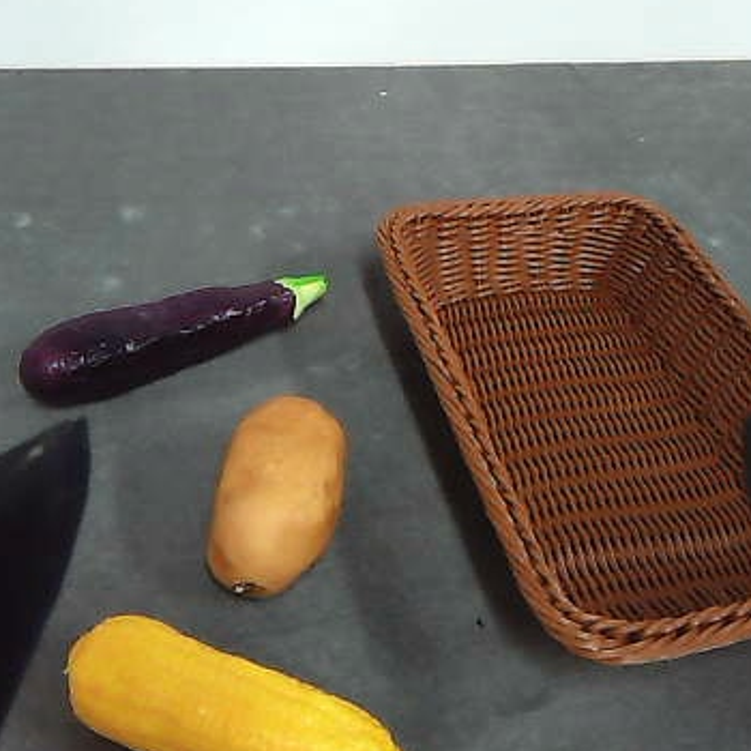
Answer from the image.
The real-world length of the purple eggplant comes to approximately seventeen centimetres.
In reality, the purple eggplant is four centimetres wide.
As for the yellow corn cob and the purple eggplant, the farther away is the purple eggplant.
The orange-brown potato is at a depth of forty-one centimetres.
